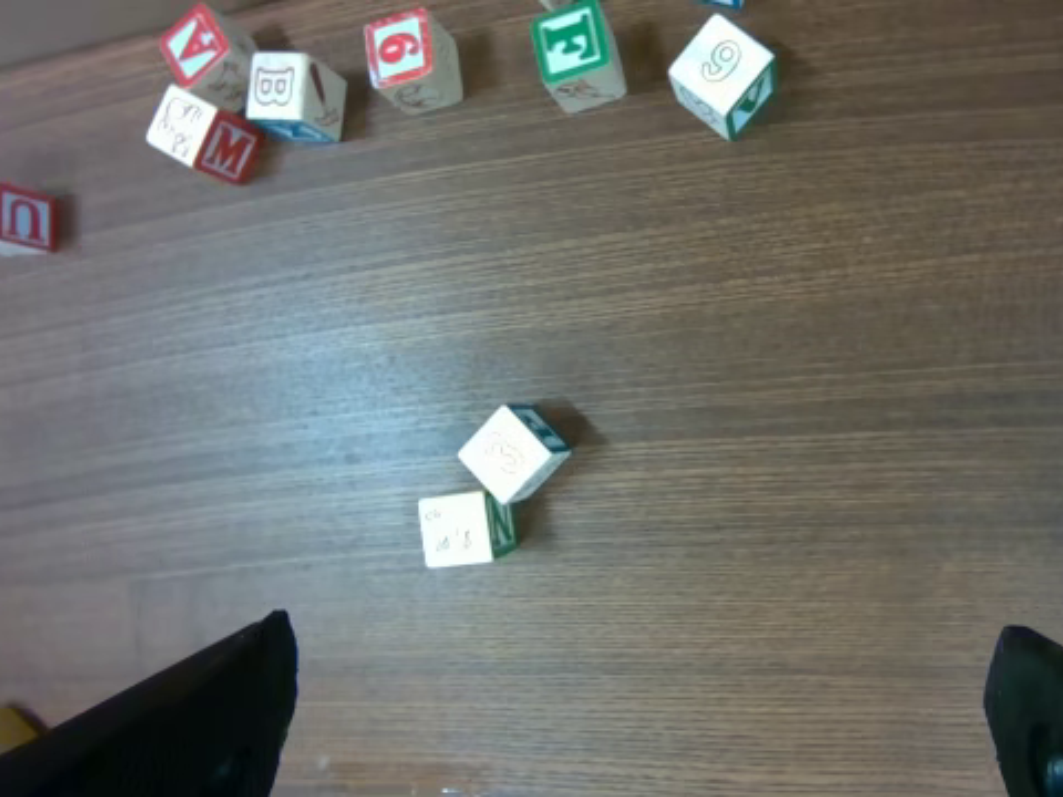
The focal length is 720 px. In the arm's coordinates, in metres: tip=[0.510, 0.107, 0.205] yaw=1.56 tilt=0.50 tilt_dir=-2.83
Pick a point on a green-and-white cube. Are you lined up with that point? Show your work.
Green-and-white cube: pixel (468, 528)
Where the gripper would land: (732, 501)
Error right in the image ≈ -0.107 m
Error up in the image ≈ -0.010 m
Image right, in the arm's axes = (cos(yaw), sin(yaw)) = (cos(1.56), sin(1.56)) = (0.011, 1.000)
Image up, in the arm's axes = (-sin(yaw), cos(yaw)) = (-1.000, 0.011)
Move = error right × image right + error up × image up = -0.107 × (0.011, 1.000) + (-0.010) × (-1.000, 0.011) = (0.009, -0.107) m
Goal = tip + move = (0.510, 0.107) + (0.009, -0.107) = (0.519, 0.000) m
Length of the move = √(0.009² + (-0.107)²) = 0.107 m
Lined up (within 0.02 m)? 0.107 ≥ 0.02, so no
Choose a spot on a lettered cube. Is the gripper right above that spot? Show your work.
Lettered cube: pixel (1, 218)
Where the gripper would land: (732, 501)
Error right in the image ≈ -0.359 m
Error up in the image ≈ 0.134 m
Image right, in the arm's axes = (cos(yaw), sin(yaw)) = (cos(1.56), sin(1.56)) = (0.011, 1.000)
Image up, in the arm's axes = (-sin(yaw), cos(yaw)) = (-1.000, 0.011)
Move = error right × image right + error up × image up = -0.359 × (0.011, 1.000) + 0.134 × (-1.000, 0.011) = (-0.138, -0.358) m
Goal = tip + move = (0.510, 0.107) + (-0.138, -0.358) = (0.372, -0.251) m
Length of the move = √((-0.138)² + (-0.358)²) = 0.384 m
Lined up (within 0.02 m)? 0.384 ≥ 0.02, so no
